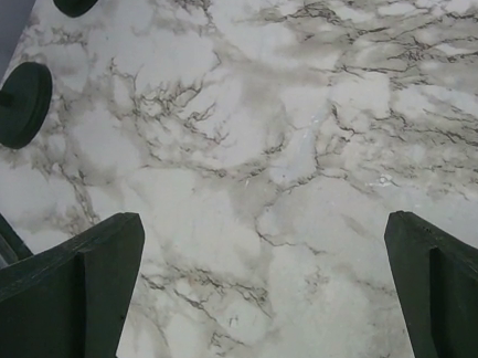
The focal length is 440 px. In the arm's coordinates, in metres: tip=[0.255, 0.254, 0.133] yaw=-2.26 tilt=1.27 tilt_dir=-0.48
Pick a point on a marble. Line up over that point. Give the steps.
Marble: pixel (291, 71)
Going straight down, the gripper lands at: (387, 259)
Offset right in the image ≈ -0.055 m
Offset up in the image ≈ 0.136 m
Image right, in the arm's axes = (cos(yaw), sin(yaw)) = (cos(-2.26), sin(-2.26)) = (-0.636, -0.772)
Image up, in the arm's axes = (-sin(yaw), cos(yaw)) = (0.772, -0.636)
Move = offset right * image right + offset up * image up = -0.055 * (-0.636, -0.772) + 0.136 * (0.772, -0.636) = (0.140, -0.044) m
Target = tip + move = (0.255, 0.254) + (0.140, -0.044) = (0.395, 0.210) m
Distance to move = sqrt(0.140^2 + (-0.044)^2) = 0.147 m
Lined up to begin with (within 0.02 m)? 0.147 >= 0.02, so no
